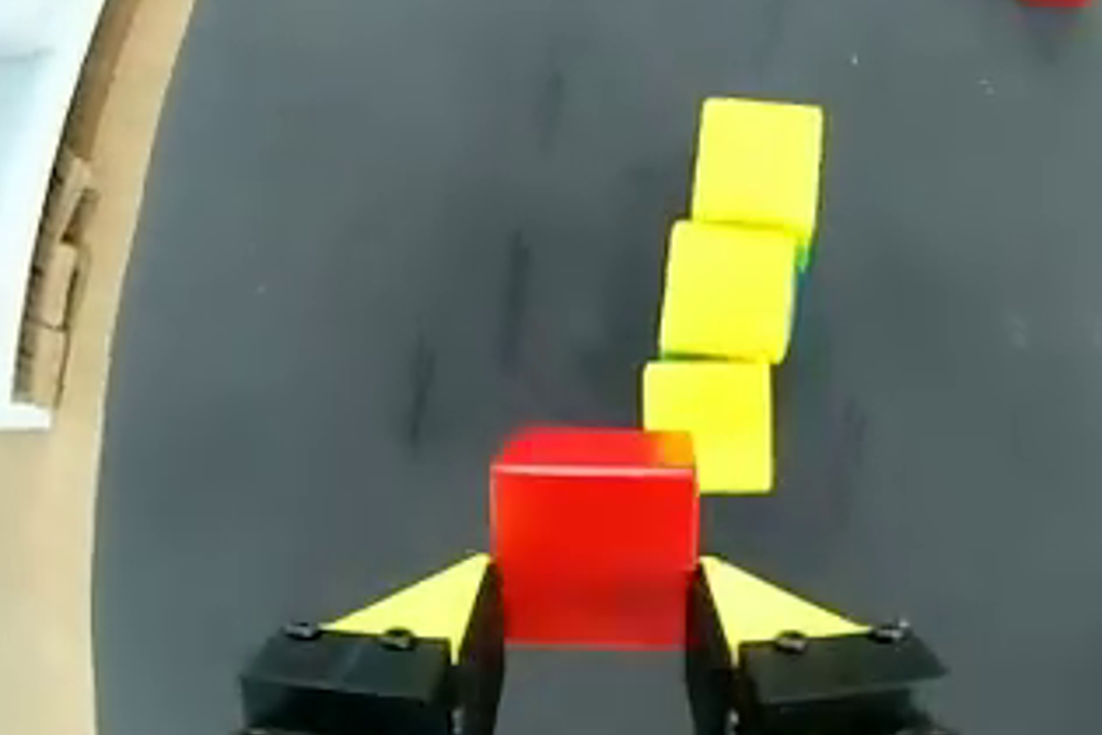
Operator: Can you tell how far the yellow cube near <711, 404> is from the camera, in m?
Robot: about 0.169m
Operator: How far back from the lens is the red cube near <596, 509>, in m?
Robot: about 0.106m
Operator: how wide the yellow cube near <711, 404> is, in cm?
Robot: about 3.0cm
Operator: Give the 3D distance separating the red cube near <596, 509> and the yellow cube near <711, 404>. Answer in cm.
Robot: about 6.9cm
